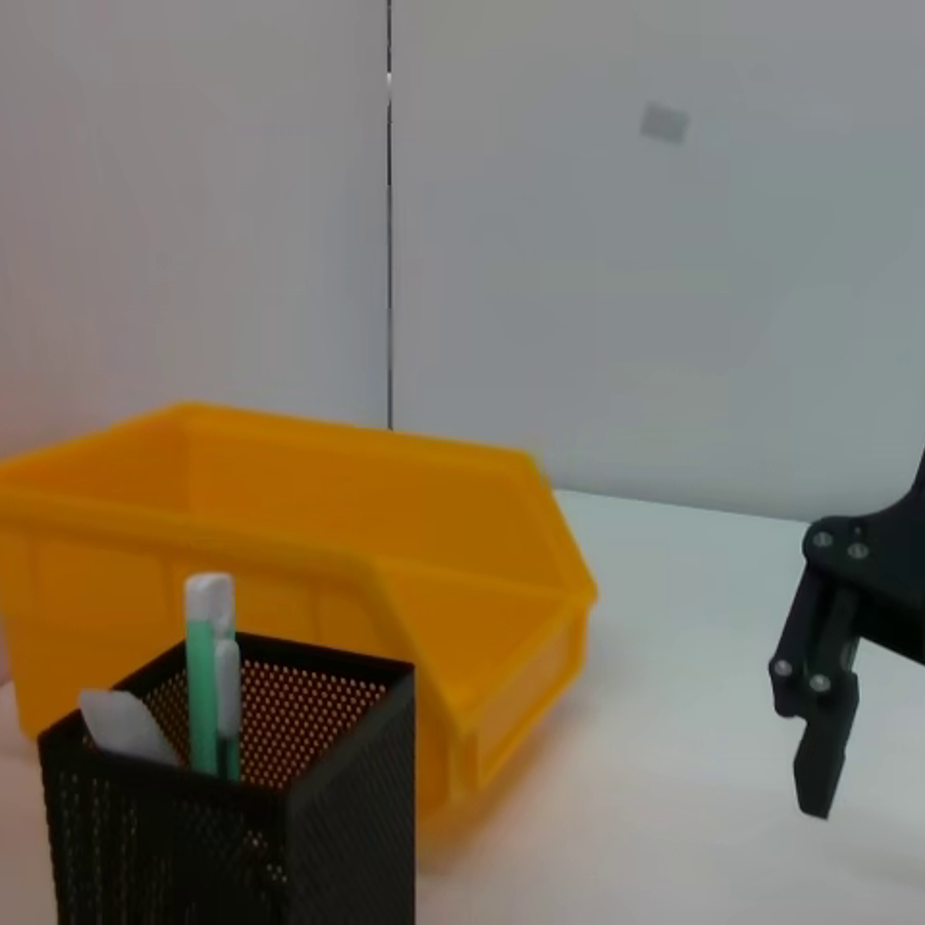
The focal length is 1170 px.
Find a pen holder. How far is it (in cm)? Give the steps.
Location: (230, 812)
Opposite edges: (43, 779), (415, 779)
Span in pixels = 415 - 43 = 372 px
True span ≈ 9.8 cm
Distance = focal length · true span / span in pixels = 1170 · 9.8 / 372 = 30.8 cm
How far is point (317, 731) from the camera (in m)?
0.354
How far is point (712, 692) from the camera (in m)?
0.569
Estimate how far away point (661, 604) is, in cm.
67.0
